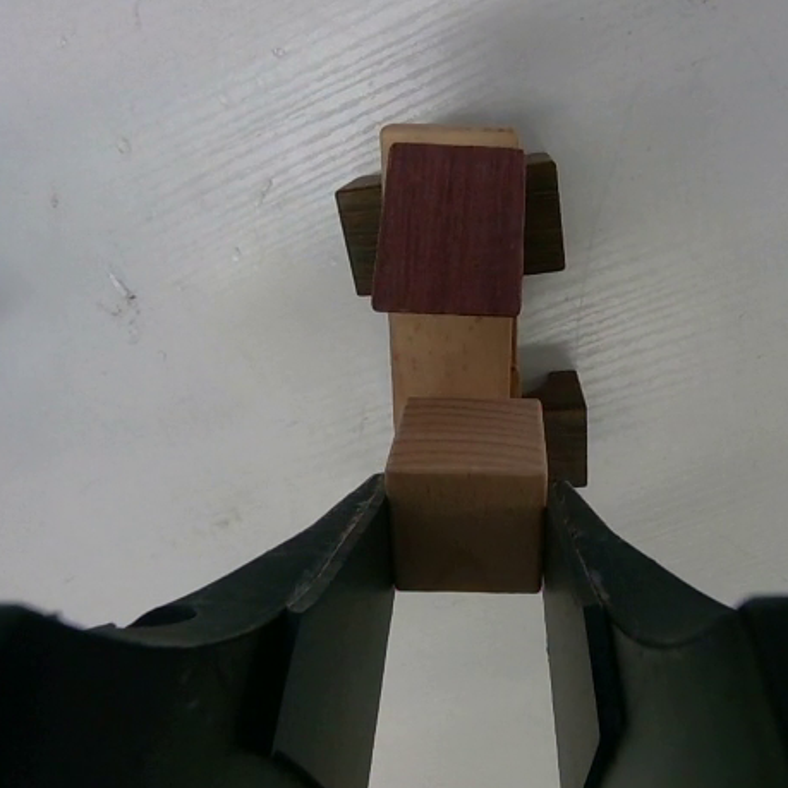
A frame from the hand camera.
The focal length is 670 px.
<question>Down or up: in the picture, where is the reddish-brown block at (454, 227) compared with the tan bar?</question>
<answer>Up</answer>
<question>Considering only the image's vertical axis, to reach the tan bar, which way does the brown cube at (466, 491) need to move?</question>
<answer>Up</answer>
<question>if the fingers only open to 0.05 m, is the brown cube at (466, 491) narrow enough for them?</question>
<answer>Yes</answer>
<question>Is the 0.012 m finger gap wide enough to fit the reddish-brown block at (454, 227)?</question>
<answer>No</answer>
